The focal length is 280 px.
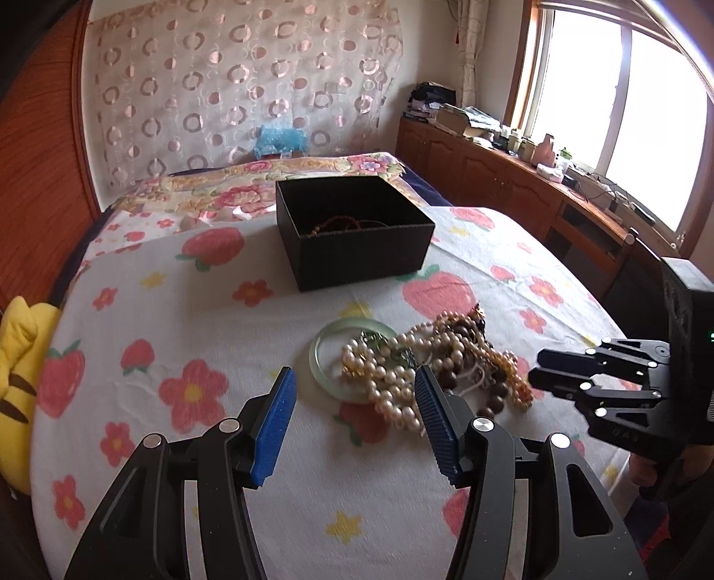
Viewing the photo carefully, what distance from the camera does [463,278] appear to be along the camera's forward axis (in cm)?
28.0

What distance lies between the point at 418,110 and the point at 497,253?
6.708 ft

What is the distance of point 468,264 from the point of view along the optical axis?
0.30m

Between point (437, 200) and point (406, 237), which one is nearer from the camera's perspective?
point (406, 237)

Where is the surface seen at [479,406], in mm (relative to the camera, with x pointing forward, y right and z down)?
(174, 89, 74)

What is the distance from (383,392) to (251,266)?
17.7 centimetres

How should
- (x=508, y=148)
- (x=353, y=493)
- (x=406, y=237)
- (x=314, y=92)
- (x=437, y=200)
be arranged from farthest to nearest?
(x=314, y=92), (x=508, y=148), (x=437, y=200), (x=406, y=237), (x=353, y=493)

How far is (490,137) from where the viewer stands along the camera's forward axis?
4.604ft

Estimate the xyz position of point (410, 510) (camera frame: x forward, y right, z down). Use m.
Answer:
(0.123, 0.031, 0.119)

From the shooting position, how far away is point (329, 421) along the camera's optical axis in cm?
16.0

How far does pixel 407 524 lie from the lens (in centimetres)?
11.6

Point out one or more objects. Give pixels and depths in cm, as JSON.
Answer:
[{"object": "flowered bedsheet", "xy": [178, 313], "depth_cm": 20.1}]

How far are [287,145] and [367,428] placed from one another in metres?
2.00

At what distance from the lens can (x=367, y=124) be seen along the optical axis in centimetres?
181.5

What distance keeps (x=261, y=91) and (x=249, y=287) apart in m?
1.94

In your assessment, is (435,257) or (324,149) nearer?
(435,257)

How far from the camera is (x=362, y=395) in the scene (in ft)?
0.57

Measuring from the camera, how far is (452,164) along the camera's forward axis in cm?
157.1
